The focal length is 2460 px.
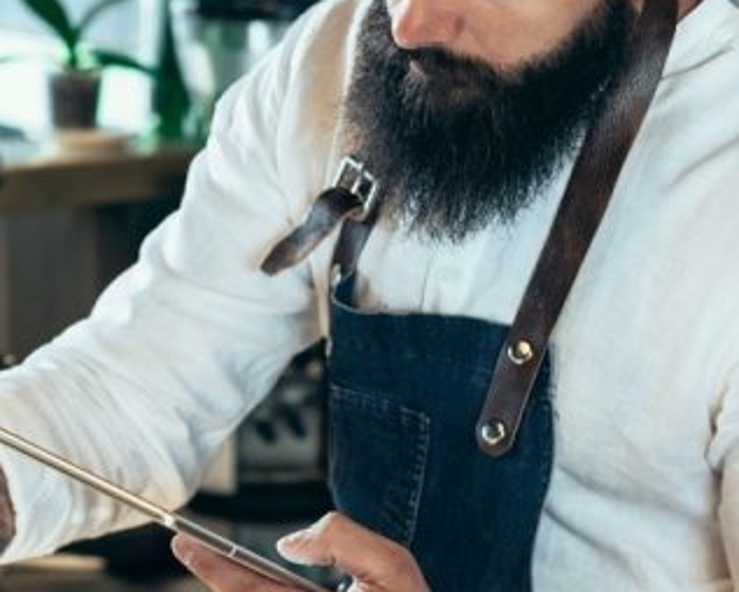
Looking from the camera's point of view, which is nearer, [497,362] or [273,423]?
[497,362]

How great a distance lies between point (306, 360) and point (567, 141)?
1.45 metres

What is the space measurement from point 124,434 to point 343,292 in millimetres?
203

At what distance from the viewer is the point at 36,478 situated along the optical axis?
6.02 feet

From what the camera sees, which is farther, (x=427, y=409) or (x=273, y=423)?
(x=273, y=423)

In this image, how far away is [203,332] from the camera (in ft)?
6.38

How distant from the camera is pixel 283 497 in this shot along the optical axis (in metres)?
3.09

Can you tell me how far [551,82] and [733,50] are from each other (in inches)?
5.6

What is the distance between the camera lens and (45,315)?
3.38m

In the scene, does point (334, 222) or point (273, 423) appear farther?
point (273, 423)

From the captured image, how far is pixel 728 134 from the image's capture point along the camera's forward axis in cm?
172

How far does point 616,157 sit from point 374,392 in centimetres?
26

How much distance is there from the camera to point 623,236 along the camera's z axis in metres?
1.74

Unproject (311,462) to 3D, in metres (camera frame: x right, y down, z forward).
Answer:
(-0.07, 0.21, 3.14)

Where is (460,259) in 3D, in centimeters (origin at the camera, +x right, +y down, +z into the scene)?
(7, -3, 181)

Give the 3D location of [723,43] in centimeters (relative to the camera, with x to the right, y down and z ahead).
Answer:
(25, -18, 176)

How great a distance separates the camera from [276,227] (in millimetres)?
1950

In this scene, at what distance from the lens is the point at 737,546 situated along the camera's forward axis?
164cm

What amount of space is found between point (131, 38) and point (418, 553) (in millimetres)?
2809

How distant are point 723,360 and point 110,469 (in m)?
0.50

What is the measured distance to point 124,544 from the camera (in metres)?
3.05
